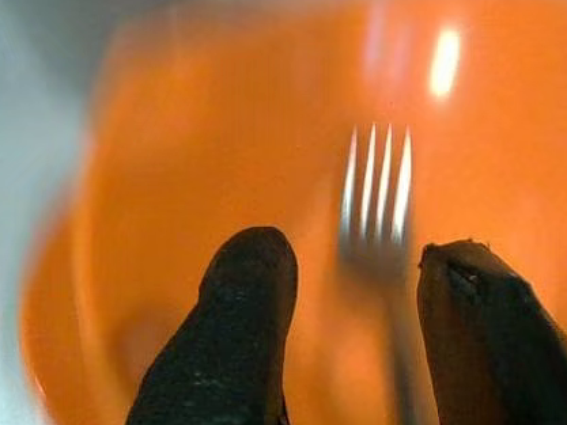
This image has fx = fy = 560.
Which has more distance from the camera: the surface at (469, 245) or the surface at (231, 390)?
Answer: The surface at (469, 245)
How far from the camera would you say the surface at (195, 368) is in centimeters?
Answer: 6.4 centimeters
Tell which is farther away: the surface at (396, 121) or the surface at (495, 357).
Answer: The surface at (396, 121)
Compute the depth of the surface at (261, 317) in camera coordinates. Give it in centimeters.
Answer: 7.1 centimeters
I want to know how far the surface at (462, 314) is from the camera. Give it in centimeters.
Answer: 7.8 centimeters
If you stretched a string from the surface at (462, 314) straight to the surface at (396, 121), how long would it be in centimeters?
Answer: 10.5 centimeters
